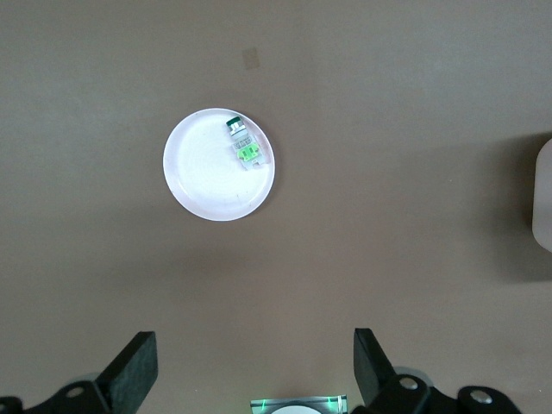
Looking at this photo, what's the depth of the spot at (254, 320)?
(A) 63 centimeters (B) 93 centimeters
=> (A)
Nearer to camera: the spot at (310, 379), or the spot at (398, 134)?
(A) the spot at (398, 134) (B) the spot at (310, 379)
=> (A)
So how far is the spot at (254, 320) from the spot at (80, 71)?
(A) 96 centimeters (B) 52 centimeters
=> (B)
Quick one: depth of the spot at (80, 71)?
(A) 54 centimeters (B) 26 centimeters
=> (A)
between the spot at (98, 87) and the spot at (461, 356) which is further from camera
(A) the spot at (461, 356) (B) the spot at (98, 87)
=> (A)
What's the length of the vector from the spot at (98, 87) to the spot at (461, 356)?
(A) 54 centimeters (B) 120 centimeters (C) 179 centimeters (D) 80 centimeters
=> (D)
Depth estimate for the spot at (280, 229), please.
(A) 13 centimeters (B) 125 centimeters (C) 59 centimeters (D) 27 centimeters
=> (C)
dist the spot at (310, 379) to the spot at (280, 229)?
(A) 31 centimeters (B) 22 centimeters (C) 16 centimeters (D) 44 centimeters
=> (A)
